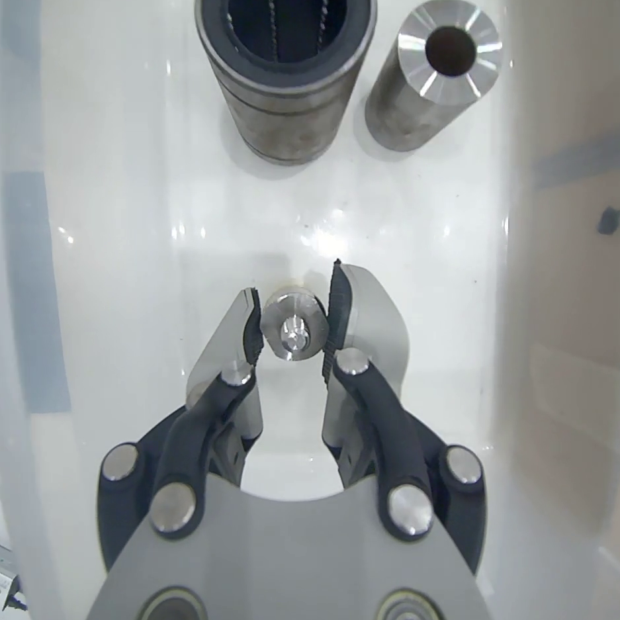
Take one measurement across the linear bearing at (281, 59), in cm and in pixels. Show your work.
True size ≈ 4.3 cm
Edge pixels: (208, 59), (364, 59)
Size in the image = 364 − 208 = 156 px
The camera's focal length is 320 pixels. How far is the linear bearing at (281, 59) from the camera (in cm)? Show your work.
Depth = focal length × true size ÷ size in the image = 320 × 4.3 ÷ 156 = 8.8 cm
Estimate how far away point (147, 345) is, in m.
0.162
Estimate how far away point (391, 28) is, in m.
0.150
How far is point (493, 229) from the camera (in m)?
0.162
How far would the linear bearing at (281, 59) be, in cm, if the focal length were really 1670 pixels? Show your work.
Depth = focal length × true size ÷ size in the image = 1670 × 4.3 ÷ 156 = 46.0 cm
